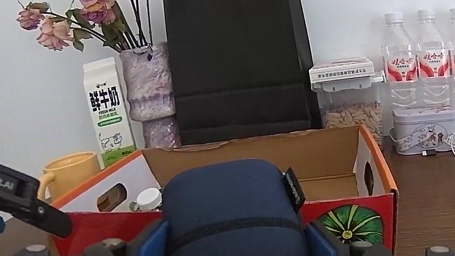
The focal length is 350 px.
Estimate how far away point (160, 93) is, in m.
0.682
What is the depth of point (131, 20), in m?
0.738
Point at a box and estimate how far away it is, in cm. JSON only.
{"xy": [346, 86], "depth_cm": 52.5}
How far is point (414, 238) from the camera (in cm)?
29.2
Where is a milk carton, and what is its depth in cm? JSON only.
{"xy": [107, 107], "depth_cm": 67.5}
